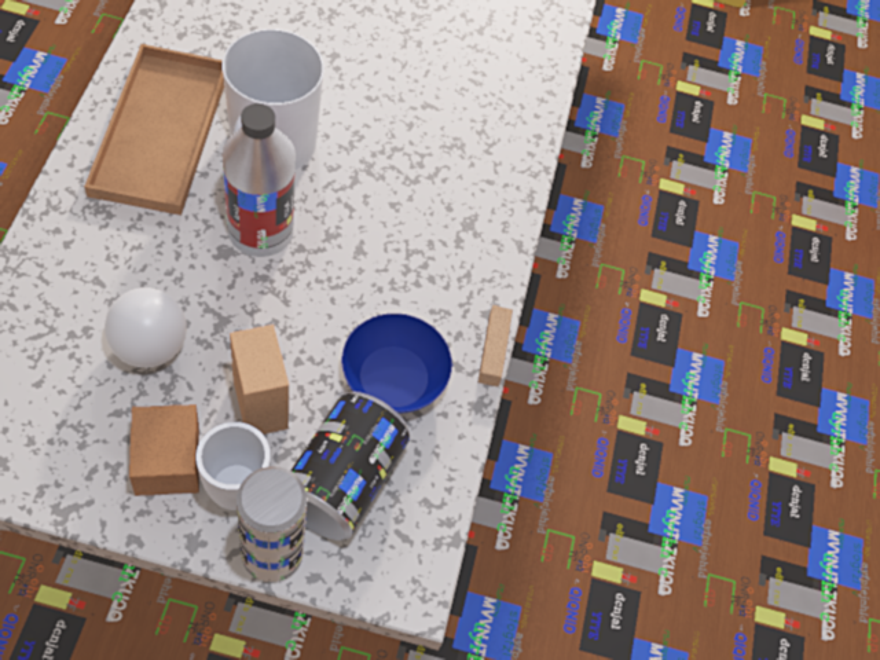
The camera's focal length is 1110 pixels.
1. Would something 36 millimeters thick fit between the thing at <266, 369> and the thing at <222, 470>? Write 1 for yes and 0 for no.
0
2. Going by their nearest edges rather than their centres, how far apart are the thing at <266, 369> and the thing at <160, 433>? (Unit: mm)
38 millimeters
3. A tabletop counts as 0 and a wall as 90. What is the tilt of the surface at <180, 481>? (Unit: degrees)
90°
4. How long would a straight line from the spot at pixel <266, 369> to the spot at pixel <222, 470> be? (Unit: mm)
108 millimeters
